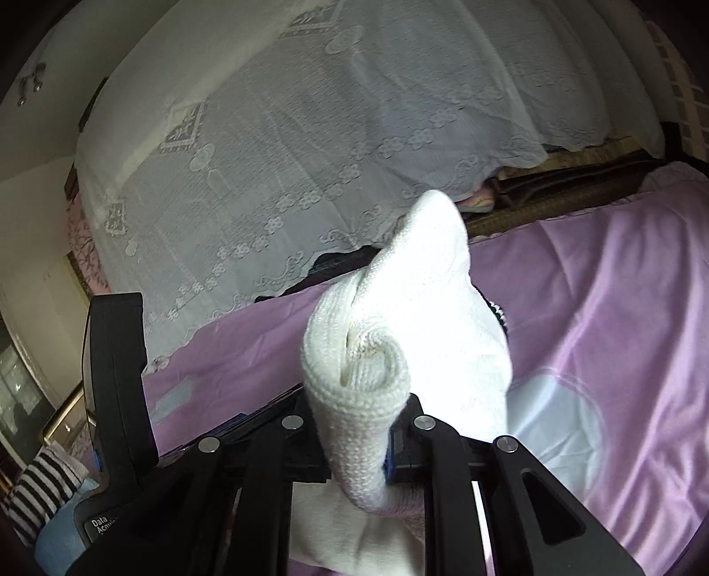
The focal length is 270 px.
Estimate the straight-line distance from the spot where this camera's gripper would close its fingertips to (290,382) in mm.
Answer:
269

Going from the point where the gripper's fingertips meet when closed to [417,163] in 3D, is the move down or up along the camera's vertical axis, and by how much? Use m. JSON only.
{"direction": "up", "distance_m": 0.301}

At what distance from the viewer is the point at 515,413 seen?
16.9 cm

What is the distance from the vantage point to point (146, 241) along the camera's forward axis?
0.679 metres

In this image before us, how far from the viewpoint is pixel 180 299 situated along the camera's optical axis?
764 mm

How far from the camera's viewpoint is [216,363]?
496 millimetres

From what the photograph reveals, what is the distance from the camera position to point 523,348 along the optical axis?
0.764 feet

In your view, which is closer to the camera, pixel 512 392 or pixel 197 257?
pixel 512 392

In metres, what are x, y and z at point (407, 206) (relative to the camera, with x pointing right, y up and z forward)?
(0.105, 0.193, 0.529)

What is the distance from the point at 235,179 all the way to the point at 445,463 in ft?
2.293

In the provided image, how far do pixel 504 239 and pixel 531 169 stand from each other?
0.205 m

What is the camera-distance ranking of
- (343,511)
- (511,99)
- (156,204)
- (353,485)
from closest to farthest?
(353,485), (343,511), (511,99), (156,204)

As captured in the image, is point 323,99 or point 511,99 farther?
point 323,99

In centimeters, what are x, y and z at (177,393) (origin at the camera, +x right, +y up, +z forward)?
(-37.3, -19.3, 46.0)

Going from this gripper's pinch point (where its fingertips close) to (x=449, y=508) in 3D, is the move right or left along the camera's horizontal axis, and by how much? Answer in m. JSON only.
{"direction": "right", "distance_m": 0.019}

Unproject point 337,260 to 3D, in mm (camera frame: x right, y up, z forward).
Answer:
(-44, 98, 656)

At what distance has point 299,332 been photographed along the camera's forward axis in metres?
0.464

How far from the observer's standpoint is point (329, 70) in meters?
0.416

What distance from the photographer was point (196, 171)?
1.879ft

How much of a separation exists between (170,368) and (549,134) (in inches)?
41.18

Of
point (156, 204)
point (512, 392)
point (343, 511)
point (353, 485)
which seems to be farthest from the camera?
point (156, 204)

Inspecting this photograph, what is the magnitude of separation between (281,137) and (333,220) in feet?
0.764

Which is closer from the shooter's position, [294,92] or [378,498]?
[378,498]

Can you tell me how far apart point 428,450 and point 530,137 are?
1.723 feet

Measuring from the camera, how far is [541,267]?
0.290 metres

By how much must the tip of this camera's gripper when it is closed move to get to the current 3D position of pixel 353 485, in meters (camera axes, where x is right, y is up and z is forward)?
(-0.002, -0.019, -0.060)

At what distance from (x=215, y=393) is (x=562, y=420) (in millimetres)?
461
